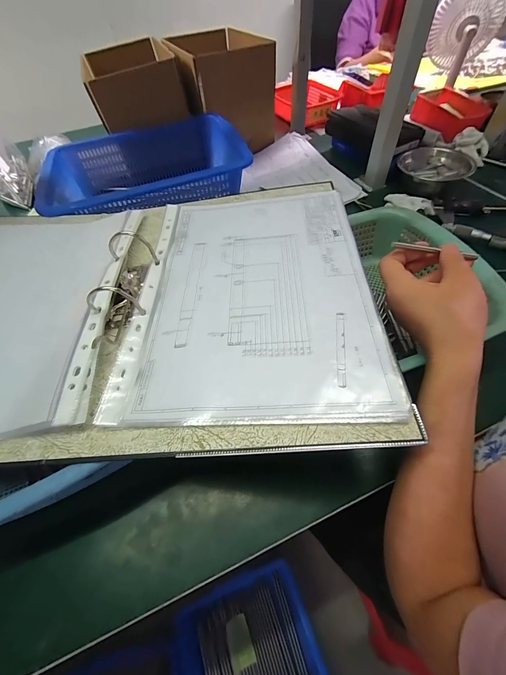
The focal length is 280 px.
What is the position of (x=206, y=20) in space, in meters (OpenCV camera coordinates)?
(-0.199, -1.369, 1.190)

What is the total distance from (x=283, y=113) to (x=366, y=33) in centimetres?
73.9

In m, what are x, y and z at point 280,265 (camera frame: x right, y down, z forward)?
(0.030, -0.078, 0.297)

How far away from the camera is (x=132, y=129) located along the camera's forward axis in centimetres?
54.6

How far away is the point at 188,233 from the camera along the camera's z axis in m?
0.344

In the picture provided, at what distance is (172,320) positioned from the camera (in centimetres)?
26.8

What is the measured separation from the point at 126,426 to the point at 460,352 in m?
0.262

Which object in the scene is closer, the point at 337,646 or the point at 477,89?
the point at 337,646

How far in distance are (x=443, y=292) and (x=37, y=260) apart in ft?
1.632

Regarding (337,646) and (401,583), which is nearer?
(401,583)

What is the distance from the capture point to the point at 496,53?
1053mm

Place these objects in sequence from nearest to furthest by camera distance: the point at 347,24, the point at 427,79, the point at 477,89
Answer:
the point at 477,89 → the point at 427,79 → the point at 347,24

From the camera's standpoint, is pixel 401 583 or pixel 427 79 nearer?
pixel 401 583

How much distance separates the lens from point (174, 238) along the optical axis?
1.126 feet

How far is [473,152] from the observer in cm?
58.9

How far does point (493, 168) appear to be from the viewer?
1.846 feet

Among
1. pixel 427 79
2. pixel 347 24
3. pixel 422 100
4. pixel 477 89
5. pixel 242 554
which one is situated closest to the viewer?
pixel 242 554

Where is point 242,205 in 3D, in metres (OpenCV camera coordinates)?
(-0.014, -0.178, 0.370)

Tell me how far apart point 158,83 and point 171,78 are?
2.8 cm

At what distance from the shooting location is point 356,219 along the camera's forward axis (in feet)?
1.232

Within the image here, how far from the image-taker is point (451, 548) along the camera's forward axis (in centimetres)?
19.4

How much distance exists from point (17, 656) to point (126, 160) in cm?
71.2

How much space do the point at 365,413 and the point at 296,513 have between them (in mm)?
127
